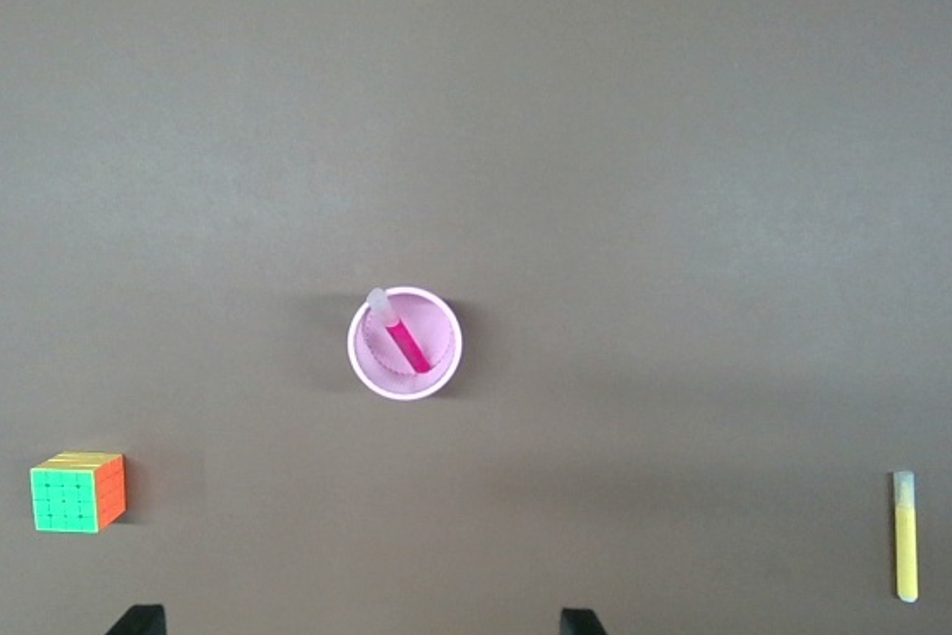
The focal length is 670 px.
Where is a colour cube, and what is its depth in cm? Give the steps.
Position in the image: (78, 486)
Endpoints: (78, 451), (78, 530)
Apparent size = 530 - 451 = 79 px
Real size ≈ 7.7 cm
Depth = focal length × real size / apparent size = 670 × 7.7 / 79 = 65.3 cm
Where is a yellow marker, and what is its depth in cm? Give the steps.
Position in the image: (904, 477)
Endpoints: (903, 472), (908, 601)
Apparent size = √((908 - 903)² + (601 - 472)²) = 129 px
Real size ≈ 12.9 cm
Depth = focal length × real size / apparent size = 670 × 12.9 / 129 = 67.0 cm
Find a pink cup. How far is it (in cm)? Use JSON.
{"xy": [379, 348], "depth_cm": 62.2}
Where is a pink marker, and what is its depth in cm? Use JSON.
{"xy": [379, 303], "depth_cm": 52.0}
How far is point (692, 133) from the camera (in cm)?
58.2
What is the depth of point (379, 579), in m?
0.672
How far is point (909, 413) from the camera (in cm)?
61.8
